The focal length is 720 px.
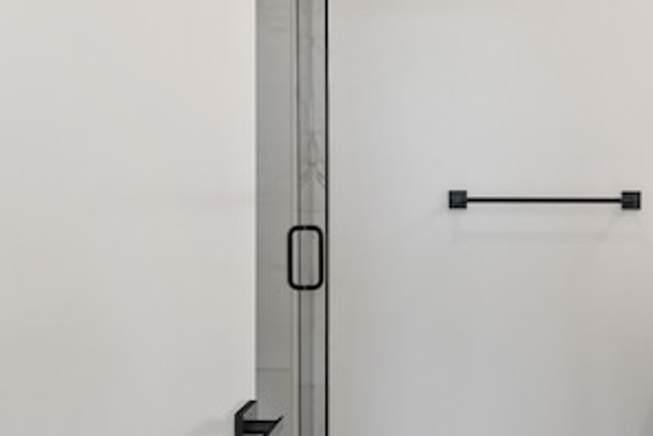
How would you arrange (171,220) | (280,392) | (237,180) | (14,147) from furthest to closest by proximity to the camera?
(280,392) → (237,180) → (171,220) → (14,147)

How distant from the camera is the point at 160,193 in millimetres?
843

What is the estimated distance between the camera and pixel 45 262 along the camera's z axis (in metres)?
0.65

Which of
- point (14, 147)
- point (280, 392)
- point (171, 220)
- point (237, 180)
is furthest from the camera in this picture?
point (280, 392)

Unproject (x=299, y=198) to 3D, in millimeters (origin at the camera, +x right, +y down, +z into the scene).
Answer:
(-73, -66, 2382)

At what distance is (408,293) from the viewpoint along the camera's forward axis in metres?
2.45

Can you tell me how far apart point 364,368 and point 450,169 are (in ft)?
2.44

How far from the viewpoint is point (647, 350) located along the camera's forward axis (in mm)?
2282

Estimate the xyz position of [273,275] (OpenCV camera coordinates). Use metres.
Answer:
(-0.14, 0.17, 2.19)

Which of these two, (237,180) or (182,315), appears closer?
(182,315)

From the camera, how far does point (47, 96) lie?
2.12 feet

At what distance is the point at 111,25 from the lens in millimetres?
740

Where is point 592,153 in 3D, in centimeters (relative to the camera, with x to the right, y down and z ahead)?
(89, -22, 230)

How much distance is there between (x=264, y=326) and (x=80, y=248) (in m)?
1.46

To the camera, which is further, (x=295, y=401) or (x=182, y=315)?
(x=295, y=401)

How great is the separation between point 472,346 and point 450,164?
0.62 metres

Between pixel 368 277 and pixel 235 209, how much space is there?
57.3 inches

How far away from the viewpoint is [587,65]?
229cm

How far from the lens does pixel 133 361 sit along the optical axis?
796mm

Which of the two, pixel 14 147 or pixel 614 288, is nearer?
pixel 14 147

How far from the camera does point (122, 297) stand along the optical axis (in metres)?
0.77

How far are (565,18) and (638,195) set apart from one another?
65cm

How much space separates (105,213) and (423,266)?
5.90 ft
